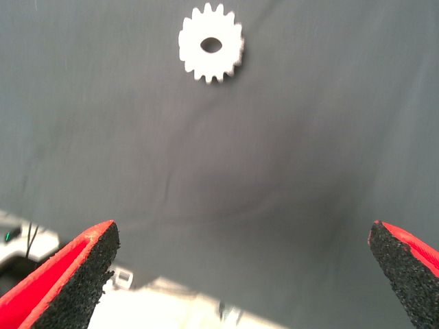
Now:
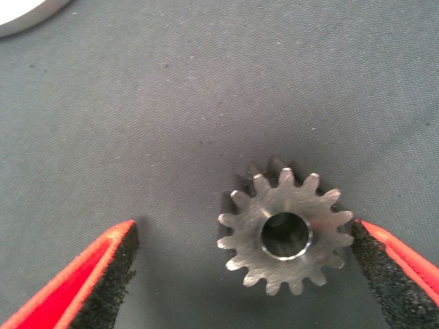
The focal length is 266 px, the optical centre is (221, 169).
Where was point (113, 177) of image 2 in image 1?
[127, 40]
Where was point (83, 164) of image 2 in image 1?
[110, 34]
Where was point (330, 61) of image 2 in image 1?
out of view
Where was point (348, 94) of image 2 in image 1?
out of view
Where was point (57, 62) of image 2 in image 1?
out of view
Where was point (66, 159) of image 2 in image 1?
[101, 32]
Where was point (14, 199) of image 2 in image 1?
[76, 59]
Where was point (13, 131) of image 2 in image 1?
[72, 18]
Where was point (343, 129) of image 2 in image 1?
out of view
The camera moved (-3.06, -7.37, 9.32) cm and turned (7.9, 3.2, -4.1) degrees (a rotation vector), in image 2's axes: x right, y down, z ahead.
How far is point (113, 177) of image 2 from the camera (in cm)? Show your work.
Match in image 1: (127, 40)
Lens distortion: small
Without the rotation = (127, 40) rotated by (-7.9, -3.2, 4.1) degrees = (124, 74)
Shift in y = 74 - 177 = -103 px
Pixels from centre = 74 - 169 = -95 px
Depth = (focal length * move down - pixels from centre * move ahead) / shift = (266 * (-7.37) - (-95) * 9.32) / (-103) = (-1960.42 - (-885.4)) / (-103) = -1075.02 / (-103) = 10.4 cm
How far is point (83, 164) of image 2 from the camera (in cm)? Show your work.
Match in image 1: (110, 34)
Lens distortion: small
Without the rotation = (110, 34) rotated by (-7.9, -3.2, 4.1) degrees = (108, 67)
Shift in y = 67 - 164 = -97 px
Pixels from centre = 67 - 169 = -102 px
Depth = (focal length * move down - pixels from centre * move ahead) / shift = (266 * (-7.37) - (-102) * 9.32) / (-97) = (-1960.42 - (-950.64)) / (-97) = -1009.78 / (-97) = 10.4 cm
